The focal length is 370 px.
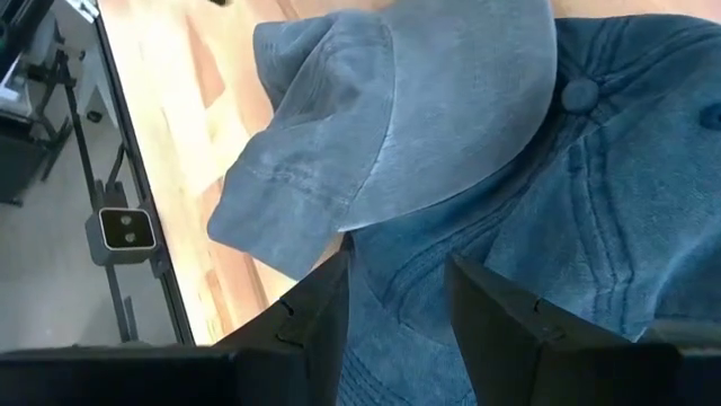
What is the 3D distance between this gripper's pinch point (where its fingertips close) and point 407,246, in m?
0.062

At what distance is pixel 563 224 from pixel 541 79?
79 millimetres

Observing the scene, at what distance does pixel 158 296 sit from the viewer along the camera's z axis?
0.351 metres

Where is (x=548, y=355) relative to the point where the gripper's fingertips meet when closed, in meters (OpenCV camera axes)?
(0.017, 0.005, -0.053)

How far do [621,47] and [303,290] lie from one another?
6.71 inches

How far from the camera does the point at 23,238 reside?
242.5 centimetres

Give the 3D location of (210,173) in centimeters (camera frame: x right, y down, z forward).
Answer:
(-14.7, -2.9, 33.9)

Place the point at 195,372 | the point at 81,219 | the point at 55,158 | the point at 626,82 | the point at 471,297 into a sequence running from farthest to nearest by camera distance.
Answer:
the point at 55,158 → the point at 81,219 → the point at 626,82 → the point at 471,297 → the point at 195,372

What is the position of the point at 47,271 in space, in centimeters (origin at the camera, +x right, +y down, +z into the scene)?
(-198.3, 41.5, 223.6)

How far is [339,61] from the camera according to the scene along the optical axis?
18.5cm

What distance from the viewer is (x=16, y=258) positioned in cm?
244.3

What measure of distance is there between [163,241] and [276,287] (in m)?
0.151

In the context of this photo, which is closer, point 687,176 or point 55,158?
point 687,176

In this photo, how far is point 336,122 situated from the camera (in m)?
0.178

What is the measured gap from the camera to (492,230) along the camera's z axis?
14.7 centimetres

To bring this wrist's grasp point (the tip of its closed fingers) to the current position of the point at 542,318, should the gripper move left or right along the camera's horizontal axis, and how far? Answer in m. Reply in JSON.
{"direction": "right", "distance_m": 0.021}

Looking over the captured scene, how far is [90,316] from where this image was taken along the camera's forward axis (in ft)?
6.461

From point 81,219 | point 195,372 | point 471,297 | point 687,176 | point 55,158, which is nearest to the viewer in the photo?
point 195,372

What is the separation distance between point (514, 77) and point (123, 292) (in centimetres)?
221.3

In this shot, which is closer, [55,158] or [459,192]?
[459,192]

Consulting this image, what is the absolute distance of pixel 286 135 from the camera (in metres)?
0.186

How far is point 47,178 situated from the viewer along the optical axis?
7.680 feet

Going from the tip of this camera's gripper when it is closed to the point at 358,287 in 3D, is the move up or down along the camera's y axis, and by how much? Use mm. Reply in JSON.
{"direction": "down", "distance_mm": 24}

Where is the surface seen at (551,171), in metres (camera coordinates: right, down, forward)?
(0.068, -0.012, 0.134)

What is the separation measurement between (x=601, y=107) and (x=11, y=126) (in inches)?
123.93

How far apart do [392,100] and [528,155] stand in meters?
0.073
